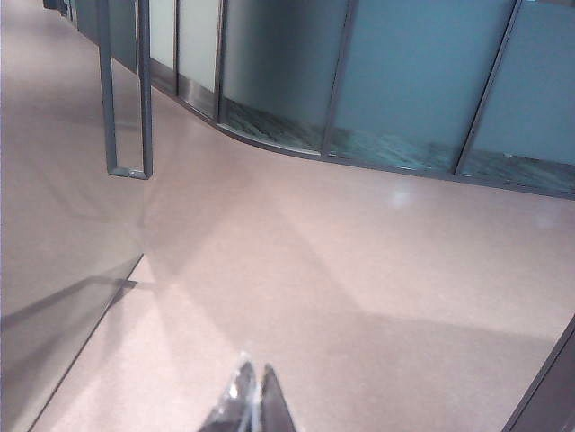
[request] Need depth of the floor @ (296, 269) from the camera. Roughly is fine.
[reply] 1.7 meters
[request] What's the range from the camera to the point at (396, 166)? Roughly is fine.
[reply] 3.1 meters
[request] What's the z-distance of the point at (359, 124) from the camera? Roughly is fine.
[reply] 2.9 meters
